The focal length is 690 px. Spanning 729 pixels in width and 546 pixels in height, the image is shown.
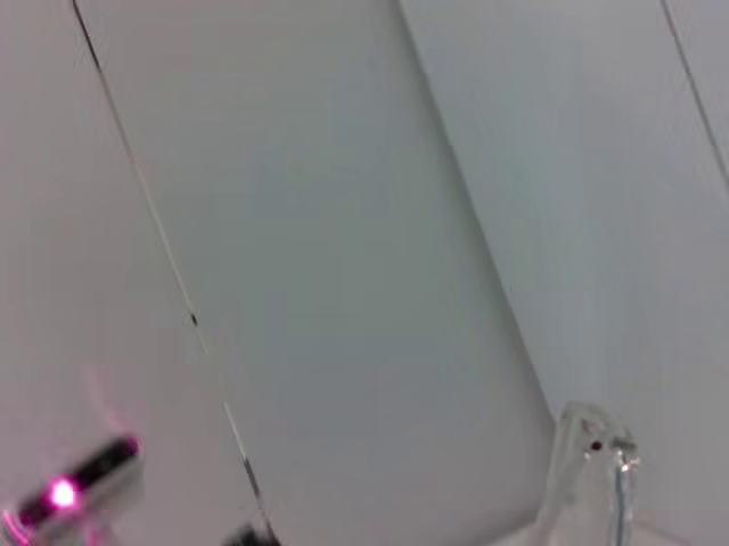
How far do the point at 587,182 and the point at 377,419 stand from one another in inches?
14.55

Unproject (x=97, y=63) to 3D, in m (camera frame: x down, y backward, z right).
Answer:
(-0.223, -0.734, -0.290)

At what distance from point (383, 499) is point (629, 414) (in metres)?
0.299

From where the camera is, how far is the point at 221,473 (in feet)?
2.515

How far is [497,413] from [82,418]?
0.476 m

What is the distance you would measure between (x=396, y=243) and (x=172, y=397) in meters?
0.308

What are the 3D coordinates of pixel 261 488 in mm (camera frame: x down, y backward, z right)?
(241, -778, -124)

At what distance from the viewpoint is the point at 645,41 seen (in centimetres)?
49.3

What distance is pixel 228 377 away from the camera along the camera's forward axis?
0.769 meters

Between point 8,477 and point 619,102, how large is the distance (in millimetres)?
681

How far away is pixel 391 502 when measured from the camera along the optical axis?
2.686ft

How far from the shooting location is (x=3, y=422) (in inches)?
27.97

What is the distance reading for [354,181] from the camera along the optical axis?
80.9 cm

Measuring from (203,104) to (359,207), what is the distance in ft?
0.682

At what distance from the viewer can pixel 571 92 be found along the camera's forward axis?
1.960ft

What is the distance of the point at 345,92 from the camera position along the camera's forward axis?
80.5 cm

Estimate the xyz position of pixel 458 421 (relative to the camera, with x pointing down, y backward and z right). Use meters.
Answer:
(0.180, -0.843, 0.105)

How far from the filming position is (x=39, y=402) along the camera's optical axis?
719 millimetres
